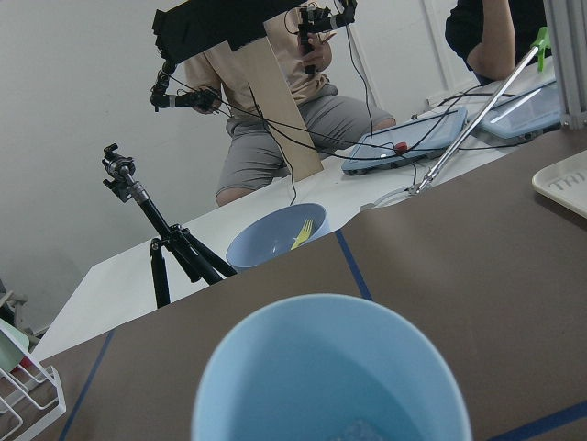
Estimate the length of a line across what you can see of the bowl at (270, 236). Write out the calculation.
Physical size ≈ 19.4 cm
Edge pixels: (227, 256), (325, 211)
Size in pixels = √((325 − 227)² + (256 − 211)²) = 108 px
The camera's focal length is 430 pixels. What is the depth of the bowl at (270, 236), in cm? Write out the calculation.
Distance from the camera = focal length × physical size / size in pixels = 430 × 19.4 / 108 = 77.2 cm
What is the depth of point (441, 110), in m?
1.197
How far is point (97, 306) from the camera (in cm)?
107.5
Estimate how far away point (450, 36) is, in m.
1.417
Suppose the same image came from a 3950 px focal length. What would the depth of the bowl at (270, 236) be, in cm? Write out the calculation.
Distance from the camera = focal length × physical size / size in pixels = 3950 × 19.4 / 108 = 709.5 cm
